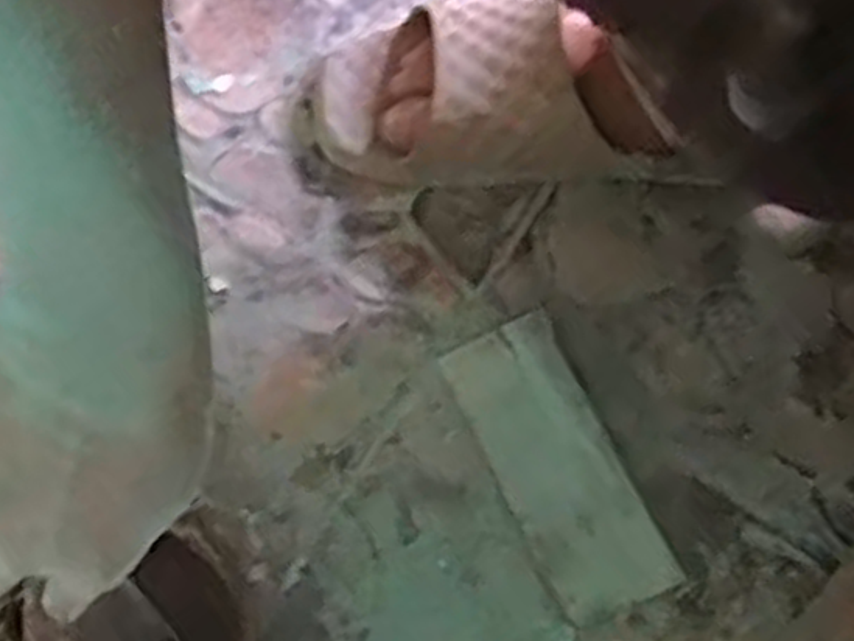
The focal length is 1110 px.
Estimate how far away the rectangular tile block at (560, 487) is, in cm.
51.3
